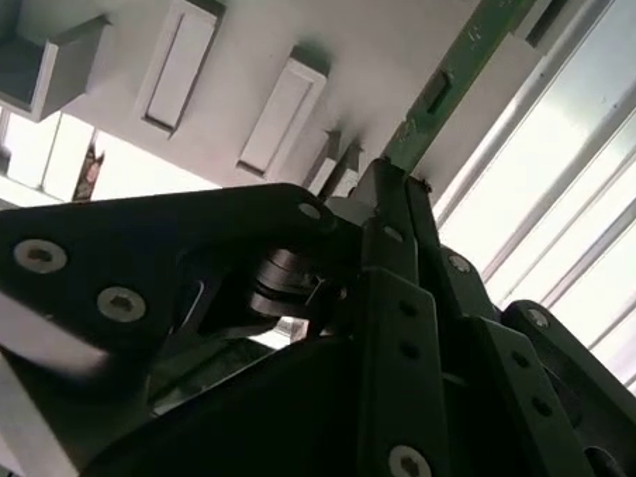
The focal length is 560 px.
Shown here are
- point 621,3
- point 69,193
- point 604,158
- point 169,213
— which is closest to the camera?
point 169,213

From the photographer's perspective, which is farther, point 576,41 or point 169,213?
point 576,41

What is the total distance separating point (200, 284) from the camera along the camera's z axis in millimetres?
99

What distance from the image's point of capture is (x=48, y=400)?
71 mm

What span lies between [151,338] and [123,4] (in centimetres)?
19.2

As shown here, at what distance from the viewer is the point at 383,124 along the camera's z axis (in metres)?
0.240

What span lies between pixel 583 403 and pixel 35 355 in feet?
0.303

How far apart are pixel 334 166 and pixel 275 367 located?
0.545 feet

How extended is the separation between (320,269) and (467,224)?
6.95 inches

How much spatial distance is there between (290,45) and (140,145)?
84 mm

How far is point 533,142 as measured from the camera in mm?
246

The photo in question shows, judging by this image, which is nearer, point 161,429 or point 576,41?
point 161,429

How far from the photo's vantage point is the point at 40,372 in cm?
7.3

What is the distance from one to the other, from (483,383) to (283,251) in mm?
44

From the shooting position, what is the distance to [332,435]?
73 millimetres

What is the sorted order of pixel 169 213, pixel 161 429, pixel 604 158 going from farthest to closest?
pixel 604 158 → pixel 169 213 → pixel 161 429

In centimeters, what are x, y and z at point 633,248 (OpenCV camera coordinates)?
(15.9, 0.5, 27.0)

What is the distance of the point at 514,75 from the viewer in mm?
224

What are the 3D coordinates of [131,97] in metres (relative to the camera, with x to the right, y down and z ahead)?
(-0.080, -0.061, 0.244)

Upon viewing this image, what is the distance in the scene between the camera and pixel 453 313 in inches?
4.27

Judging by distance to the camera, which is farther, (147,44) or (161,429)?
(147,44)

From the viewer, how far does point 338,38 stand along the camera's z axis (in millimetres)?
222

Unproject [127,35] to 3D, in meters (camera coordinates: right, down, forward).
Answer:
(-0.077, -0.083, 0.230)
